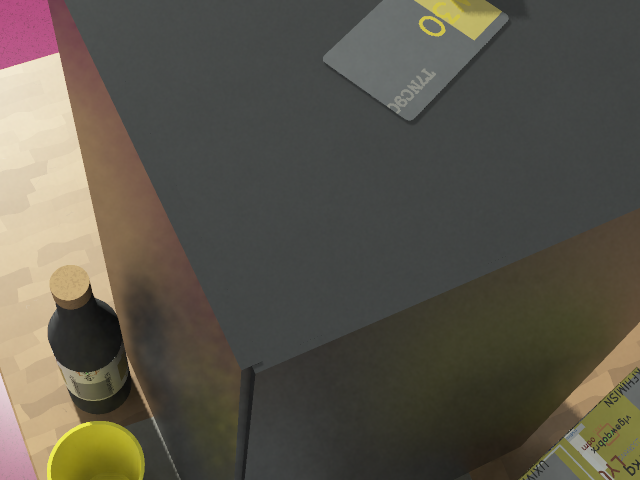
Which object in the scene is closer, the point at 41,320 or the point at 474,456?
the point at 474,456

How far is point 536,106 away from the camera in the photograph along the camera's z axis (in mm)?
477

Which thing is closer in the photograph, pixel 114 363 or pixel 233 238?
pixel 233 238

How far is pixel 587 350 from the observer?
0.700 meters

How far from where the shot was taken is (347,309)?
0.418 metres

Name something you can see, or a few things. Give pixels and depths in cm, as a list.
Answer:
- bottle (87, 343): 81.6 cm

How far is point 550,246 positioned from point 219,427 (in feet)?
0.666

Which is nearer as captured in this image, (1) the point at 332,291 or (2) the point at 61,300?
(1) the point at 332,291

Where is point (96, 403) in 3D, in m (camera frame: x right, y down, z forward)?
(-0.207, 0.151, 0.923)

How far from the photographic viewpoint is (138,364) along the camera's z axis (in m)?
0.888

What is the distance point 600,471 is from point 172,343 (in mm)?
352

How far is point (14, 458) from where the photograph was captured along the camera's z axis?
1.801 metres

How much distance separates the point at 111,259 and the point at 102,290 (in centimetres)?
26.8

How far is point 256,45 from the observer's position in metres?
0.478

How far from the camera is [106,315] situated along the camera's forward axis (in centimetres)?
82.5

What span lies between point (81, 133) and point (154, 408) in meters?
0.356

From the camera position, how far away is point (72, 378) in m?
0.870

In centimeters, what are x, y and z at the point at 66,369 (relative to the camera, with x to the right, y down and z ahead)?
(-21.7, 11.1, 85.4)
